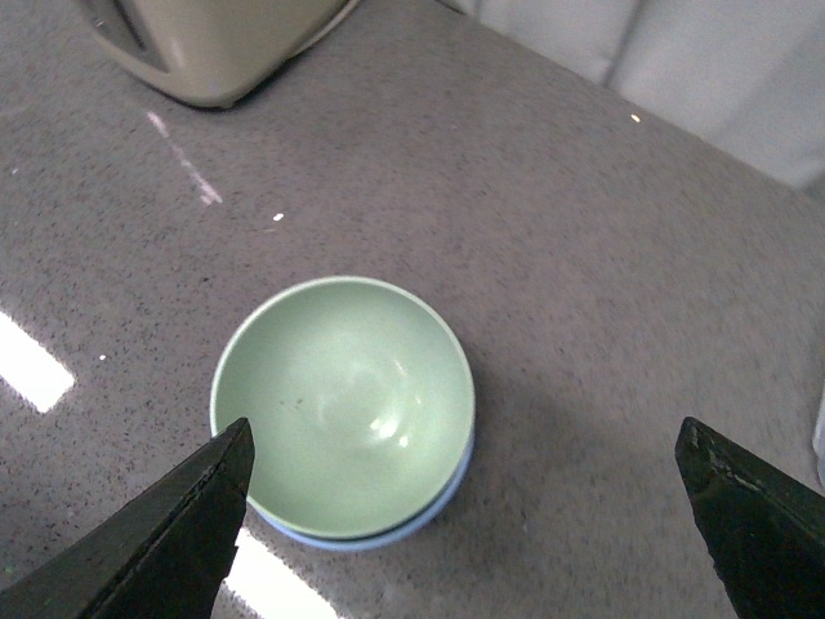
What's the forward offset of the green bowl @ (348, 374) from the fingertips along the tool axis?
187 mm
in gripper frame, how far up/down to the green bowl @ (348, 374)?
down 125 mm
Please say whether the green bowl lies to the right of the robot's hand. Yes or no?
no
